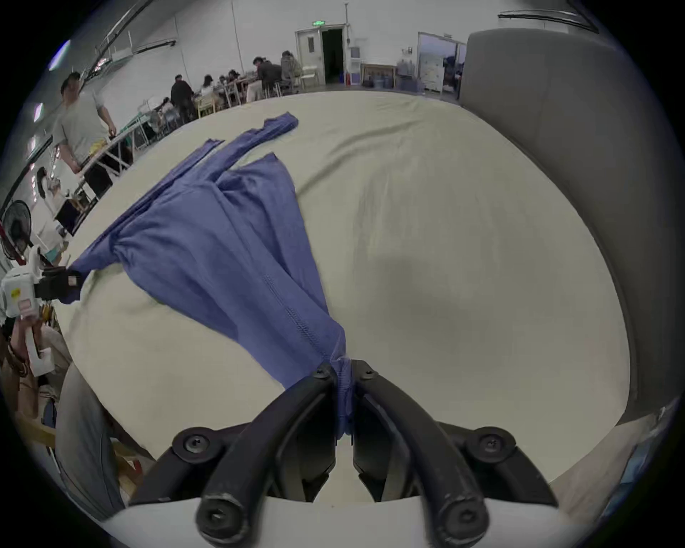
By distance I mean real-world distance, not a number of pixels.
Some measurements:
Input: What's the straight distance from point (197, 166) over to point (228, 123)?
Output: 41.9 centimetres
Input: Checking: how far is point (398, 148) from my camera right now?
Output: 32.4 centimetres
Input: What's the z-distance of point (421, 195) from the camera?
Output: 24.0 centimetres
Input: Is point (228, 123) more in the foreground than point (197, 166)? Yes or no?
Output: no
